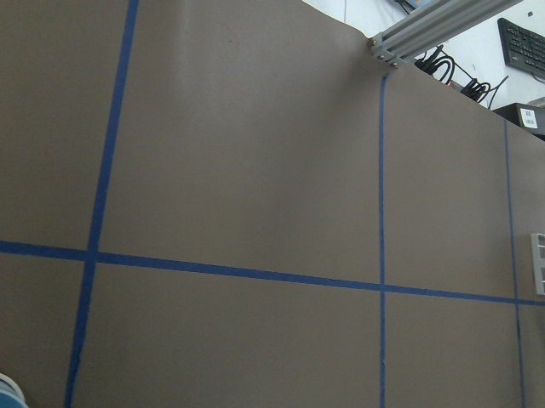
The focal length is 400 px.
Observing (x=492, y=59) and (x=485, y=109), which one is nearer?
(x=485, y=109)

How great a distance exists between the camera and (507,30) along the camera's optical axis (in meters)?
1.174

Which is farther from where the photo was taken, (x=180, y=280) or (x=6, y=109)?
(x=180, y=280)

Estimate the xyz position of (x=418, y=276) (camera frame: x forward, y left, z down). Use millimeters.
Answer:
(636, -233, 113)

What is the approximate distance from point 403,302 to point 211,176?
1.176ft

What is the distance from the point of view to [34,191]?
35.7 cm

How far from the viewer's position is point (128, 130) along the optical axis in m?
0.412

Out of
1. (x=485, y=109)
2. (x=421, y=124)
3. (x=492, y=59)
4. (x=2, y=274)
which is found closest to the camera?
(x=2, y=274)

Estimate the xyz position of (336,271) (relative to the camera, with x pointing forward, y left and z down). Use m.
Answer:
(0.542, -0.087, 0.090)

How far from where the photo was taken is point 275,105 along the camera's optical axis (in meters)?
0.525

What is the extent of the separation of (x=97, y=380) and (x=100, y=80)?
0.292 metres

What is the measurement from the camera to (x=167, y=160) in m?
0.431

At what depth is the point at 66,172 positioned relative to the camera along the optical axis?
1.227 feet

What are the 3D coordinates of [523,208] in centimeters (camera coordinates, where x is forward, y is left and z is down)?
(87.0, -55.1, 0.5)

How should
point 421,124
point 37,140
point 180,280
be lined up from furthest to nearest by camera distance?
point 421,124, point 180,280, point 37,140

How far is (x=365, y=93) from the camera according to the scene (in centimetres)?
63.1

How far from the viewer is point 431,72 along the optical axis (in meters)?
0.865

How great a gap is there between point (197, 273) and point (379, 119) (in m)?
0.391

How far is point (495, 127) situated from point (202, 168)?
70.1 cm

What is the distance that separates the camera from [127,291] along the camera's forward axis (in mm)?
389

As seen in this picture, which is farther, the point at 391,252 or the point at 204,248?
the point at 391,252

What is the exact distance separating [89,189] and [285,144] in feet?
0.816

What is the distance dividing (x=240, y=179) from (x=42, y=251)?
0.221 m
